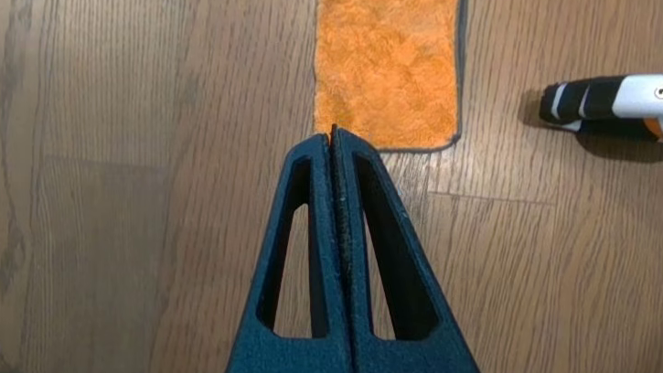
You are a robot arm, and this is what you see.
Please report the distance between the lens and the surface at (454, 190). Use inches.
Roughly 22.9 inches.

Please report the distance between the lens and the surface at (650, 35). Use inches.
Roughly 23.4 inches.

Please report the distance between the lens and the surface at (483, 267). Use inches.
Roughly 23.0 inches.

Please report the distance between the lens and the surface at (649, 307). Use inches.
Roughly 23.6 inches.

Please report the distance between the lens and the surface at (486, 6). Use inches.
Roughly 22.8 inches.

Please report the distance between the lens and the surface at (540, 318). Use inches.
Roughly 23.3 inches.

